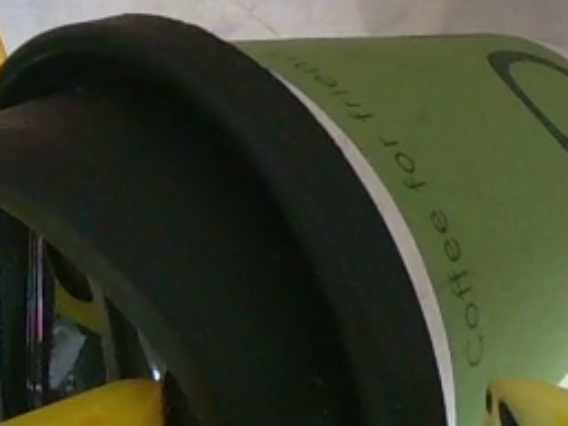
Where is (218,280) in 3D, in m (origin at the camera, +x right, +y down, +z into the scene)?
(-0.006, 0.006, 0.084)

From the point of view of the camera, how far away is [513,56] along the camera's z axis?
145 mm

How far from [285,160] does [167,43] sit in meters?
0.021

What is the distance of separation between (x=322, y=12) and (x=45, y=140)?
0.140m

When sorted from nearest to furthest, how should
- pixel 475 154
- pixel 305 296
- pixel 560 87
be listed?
pixel 305 296 < pixel 475 154 < pixel 560 87

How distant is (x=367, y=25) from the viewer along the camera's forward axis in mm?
211

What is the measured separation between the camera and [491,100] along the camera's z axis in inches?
4.86

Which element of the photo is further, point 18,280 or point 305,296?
point 18,280

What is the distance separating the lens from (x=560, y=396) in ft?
0.281

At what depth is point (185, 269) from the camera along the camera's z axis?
8.3cm

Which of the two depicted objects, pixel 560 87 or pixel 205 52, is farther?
pixel 560 87

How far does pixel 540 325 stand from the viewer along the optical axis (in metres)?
0.111

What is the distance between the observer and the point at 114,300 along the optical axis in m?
0.085

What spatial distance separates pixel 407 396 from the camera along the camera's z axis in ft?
0.280

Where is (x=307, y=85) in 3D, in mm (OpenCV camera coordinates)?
(3, -15, 100)

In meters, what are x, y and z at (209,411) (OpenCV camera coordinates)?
(-0.006, 0.017, 0.080)

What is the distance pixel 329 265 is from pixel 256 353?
1.1 cm

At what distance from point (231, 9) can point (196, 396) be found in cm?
17.7

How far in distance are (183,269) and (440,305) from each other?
28mm

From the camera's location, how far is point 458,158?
0.350ft

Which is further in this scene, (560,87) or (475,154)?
(560,87)

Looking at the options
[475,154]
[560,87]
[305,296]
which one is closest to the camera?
[305,296]
